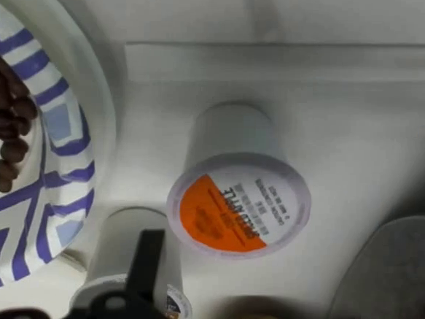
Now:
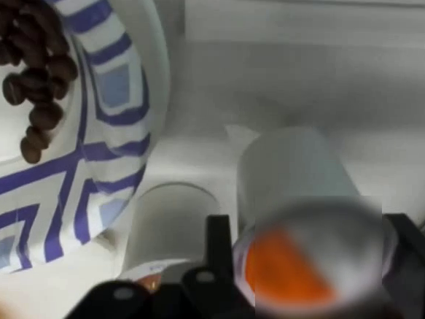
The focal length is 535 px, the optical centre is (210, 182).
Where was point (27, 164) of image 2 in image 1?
[0, 193]
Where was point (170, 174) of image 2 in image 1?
[131, 199]
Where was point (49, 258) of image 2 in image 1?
[17, 276]
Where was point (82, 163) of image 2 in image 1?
[43, 190]
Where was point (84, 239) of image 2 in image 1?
[46, 257]
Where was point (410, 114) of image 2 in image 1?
[336, 140]
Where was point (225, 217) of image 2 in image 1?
[160, 232]
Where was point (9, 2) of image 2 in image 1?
out of view
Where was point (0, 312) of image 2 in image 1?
out of view
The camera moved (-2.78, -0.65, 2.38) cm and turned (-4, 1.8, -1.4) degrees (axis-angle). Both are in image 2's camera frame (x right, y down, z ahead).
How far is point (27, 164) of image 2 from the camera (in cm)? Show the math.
Match in image 1: (0, 193)
Lens distortion: small
Corrected for the turn = (0, 193) rotated by (4, -1.8, 1.4) degrees = (-20, 150)
Shift in x = -20 − 27 = -47 px
Pixels from centre = -20 − 210 = -230 px
Depth = (focal length × move right − pixels from centre × move ahead) ÷ shift = (535 × (-2.78) − (-230) × 2.38) ÷ (-47) = (-1487.3 − (-547.4)) ÷ (-47) = -939.9 ÷ (-47) = 20.0 cm
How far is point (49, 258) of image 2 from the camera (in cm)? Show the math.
Match in image 1: (17, 276)
Lens distortion: small
Corrected for the turn = (17, 276) rotated by (4, -1.8, 1.4) degrees = (-2, 234)
Shift in x = -2 − 49 = -51 px
Pixels from centre = -2 − 210 = -212 px
Depth = (focal length × move right − pixels from centre × move ahead) ÷ shift = (535 × (-2.78) − (-212) × 2.38) ÷ (-51) = (-1487.3 − (-504.56)) ÷ (-51) = -982.74 ÷ (-51) = 19.3 cm
